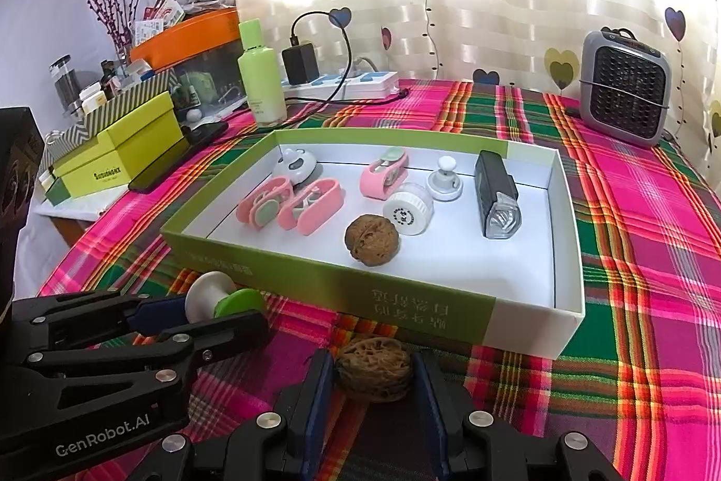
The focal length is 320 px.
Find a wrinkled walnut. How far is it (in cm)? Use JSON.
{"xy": [372, 369], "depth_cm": 11.0}
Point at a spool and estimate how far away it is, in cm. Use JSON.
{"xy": [219, 296], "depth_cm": 14.3}
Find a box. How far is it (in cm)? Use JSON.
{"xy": [320, 288], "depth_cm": 14.9}
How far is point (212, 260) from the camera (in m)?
0.17
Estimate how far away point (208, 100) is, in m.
0.51
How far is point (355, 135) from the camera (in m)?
0.24
